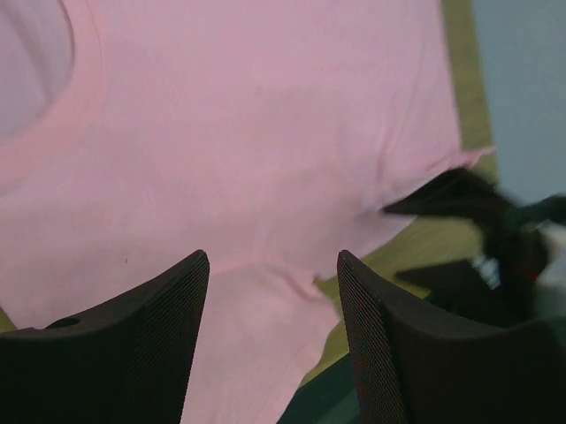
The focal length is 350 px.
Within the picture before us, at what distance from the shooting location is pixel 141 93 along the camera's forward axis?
23.7 cm

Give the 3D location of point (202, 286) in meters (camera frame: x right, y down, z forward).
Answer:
(-0.034, 0.029, 0.142)

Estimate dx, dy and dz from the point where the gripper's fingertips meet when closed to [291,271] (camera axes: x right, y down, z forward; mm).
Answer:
(11, 33, 166)

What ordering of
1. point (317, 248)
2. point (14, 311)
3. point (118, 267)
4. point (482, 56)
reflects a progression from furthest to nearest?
point (482, 56) > point (317, 248) > point (118, 267) > point (14, 311)

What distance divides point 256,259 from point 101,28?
0.197 metres

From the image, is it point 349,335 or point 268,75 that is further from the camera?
point 268,75

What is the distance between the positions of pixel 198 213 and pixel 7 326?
0.426 feet

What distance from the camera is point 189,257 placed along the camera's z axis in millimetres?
136

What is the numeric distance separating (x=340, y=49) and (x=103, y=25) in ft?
0.785

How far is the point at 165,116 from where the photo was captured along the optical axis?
0.247 m

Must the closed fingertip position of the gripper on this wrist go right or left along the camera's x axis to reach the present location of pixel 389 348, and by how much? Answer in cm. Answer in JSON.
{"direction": "right", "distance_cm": 3.0}

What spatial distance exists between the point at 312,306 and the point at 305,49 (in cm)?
25.2

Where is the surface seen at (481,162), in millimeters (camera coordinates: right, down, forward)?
(342, -96, 599)

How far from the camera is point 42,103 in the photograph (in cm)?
20.0

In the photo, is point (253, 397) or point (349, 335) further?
point (253, 397)

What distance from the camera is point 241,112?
28.8 centimetres

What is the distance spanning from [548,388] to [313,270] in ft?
0.979

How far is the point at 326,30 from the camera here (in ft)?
1.183

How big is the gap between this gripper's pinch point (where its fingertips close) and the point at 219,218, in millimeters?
132

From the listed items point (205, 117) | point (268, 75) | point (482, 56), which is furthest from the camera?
point (482, 56)

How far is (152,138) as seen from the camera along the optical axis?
0.241 metres

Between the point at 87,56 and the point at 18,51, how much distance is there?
35mm

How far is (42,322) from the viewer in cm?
19.6

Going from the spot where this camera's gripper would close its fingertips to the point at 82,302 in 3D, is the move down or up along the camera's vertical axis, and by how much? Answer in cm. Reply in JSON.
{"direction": "down", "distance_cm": 3.6}

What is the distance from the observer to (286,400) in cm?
30.3

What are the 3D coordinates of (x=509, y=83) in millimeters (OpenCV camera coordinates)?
(418, -249, 638)
